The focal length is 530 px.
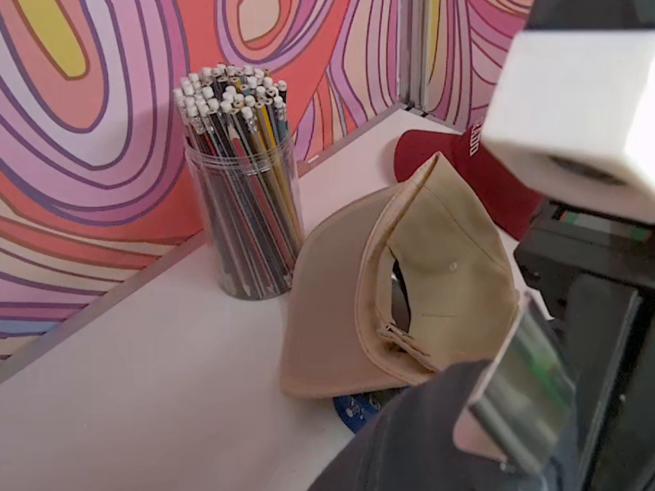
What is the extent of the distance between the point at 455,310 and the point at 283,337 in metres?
0.157

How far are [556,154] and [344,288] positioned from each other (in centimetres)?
41.5

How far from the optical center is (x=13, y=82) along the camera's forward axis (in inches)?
18.89

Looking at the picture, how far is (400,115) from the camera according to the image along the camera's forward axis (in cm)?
79.8

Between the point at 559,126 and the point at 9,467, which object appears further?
the point at 9,467

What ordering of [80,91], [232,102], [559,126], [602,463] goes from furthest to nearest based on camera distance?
1. [80,91]
2. [232,102]
3. [602,463]
4. [559,126]

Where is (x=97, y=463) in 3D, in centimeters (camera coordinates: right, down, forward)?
(-15.4, 14.6, 45.6)

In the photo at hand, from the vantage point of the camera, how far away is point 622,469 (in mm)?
110

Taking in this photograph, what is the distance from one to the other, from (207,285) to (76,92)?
0.188m

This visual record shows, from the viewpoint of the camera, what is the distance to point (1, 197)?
0.504 m

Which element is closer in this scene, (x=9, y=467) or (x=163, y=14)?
(x=9, y=467)

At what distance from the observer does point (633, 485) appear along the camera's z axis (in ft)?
0.356

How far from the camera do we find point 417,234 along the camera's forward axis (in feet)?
1.588

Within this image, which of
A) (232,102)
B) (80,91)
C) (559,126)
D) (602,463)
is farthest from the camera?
(80,91)

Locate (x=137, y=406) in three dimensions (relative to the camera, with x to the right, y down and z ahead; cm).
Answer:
(-13.8, 11.7, 48.6)

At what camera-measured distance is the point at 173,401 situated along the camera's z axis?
485 mm

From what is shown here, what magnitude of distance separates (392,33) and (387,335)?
0.520 m

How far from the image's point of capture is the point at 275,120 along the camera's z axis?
0.454m

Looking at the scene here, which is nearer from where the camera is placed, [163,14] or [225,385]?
[225,385]

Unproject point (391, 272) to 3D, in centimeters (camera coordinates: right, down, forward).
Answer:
(5.9, 2.2, 47.7)

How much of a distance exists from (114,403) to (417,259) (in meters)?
0.261

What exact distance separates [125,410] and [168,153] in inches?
9.27

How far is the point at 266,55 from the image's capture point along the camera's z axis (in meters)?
0.641
